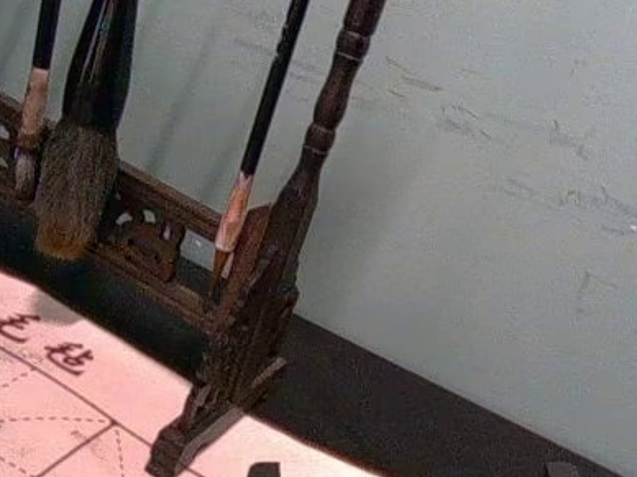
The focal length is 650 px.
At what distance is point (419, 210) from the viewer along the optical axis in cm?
40.4

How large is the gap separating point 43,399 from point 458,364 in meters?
0.247

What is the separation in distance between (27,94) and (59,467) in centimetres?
17.4

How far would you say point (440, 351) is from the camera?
0.422 metres

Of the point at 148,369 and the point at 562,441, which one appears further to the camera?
the point at 562,441

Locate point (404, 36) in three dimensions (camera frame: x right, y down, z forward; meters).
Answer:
(0.051, -0.118, 0.383)

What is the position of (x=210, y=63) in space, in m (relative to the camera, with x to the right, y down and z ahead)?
(-0.069, -0.113, 0.435)

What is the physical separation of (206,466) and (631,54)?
1.001 feet

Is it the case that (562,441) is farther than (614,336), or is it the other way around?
(562,441)

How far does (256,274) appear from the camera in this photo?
0.940 feet

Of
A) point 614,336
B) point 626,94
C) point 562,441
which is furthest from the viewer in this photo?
point 562,441

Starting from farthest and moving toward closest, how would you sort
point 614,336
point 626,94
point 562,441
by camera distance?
point 562,441 → point 614,336 → point 626,94

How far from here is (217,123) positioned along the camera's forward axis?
0.444 metres

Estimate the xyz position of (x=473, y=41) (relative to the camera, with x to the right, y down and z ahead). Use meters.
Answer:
(0.089, -0.112, 0.368)

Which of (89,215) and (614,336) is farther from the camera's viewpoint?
(614,336)

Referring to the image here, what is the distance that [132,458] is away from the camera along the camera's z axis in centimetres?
29.9

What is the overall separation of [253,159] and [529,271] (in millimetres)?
198

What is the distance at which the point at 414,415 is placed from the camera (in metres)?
0.389

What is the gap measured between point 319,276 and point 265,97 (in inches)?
7.66

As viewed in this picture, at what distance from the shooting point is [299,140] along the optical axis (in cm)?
42.4

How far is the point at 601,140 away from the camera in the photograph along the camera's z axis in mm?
354

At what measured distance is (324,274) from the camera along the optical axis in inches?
17.35

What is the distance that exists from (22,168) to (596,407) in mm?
358
